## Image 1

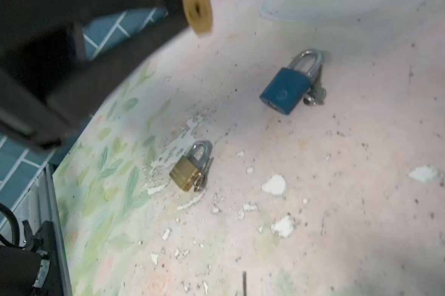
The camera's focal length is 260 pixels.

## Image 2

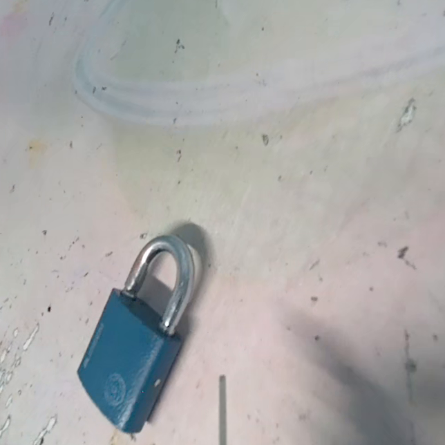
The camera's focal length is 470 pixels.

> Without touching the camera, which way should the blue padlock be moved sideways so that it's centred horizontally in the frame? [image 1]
left
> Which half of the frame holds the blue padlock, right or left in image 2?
left
